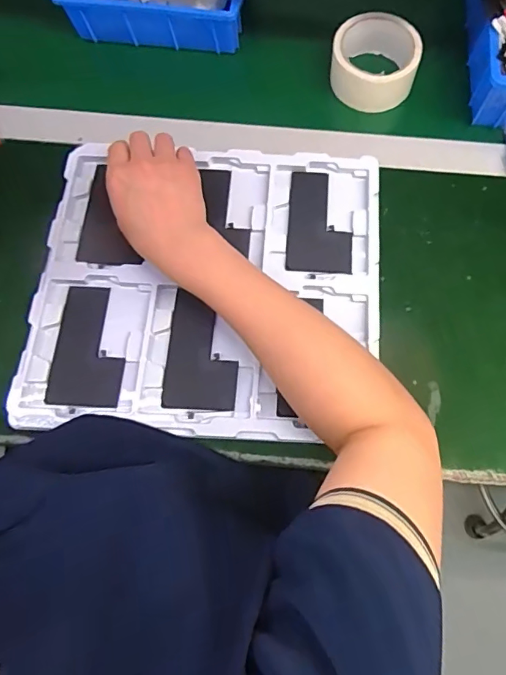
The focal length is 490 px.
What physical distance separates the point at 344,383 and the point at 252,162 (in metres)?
0.260

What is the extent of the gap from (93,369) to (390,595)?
32.2 centimetres

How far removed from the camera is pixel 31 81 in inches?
24.86

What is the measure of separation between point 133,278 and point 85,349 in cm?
7.6

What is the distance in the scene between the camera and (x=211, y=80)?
581 millimetres

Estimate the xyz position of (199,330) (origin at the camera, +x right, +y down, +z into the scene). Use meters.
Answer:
(-0.048, -0.010, 0.464)

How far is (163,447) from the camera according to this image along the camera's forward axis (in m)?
0.435

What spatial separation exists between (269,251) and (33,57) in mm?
424

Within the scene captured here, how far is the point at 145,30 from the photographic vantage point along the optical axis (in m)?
0.527

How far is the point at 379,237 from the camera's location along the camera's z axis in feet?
1.521

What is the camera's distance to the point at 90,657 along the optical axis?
20.1 centimetres

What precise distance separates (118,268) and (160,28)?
28.7 centimetres

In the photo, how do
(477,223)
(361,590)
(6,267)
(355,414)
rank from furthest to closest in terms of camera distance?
1. (6,267)
2. (477,223)
3. (355,414)
4. (361,590)

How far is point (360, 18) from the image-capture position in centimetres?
47.0

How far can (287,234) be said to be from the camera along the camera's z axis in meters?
0.475

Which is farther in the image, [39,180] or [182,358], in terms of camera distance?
[39,180]

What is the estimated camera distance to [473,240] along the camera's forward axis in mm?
459

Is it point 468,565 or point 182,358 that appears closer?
point 182,358

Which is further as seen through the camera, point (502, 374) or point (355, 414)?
point (502, 374)

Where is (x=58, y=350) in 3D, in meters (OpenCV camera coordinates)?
(-0.175, 0.007, 0.474)

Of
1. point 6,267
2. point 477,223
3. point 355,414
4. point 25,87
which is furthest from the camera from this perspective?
point 25,87

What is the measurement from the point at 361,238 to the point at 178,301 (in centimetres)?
18.8

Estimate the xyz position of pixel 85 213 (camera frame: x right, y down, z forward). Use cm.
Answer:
(-17.0, -13.0, 50.8)
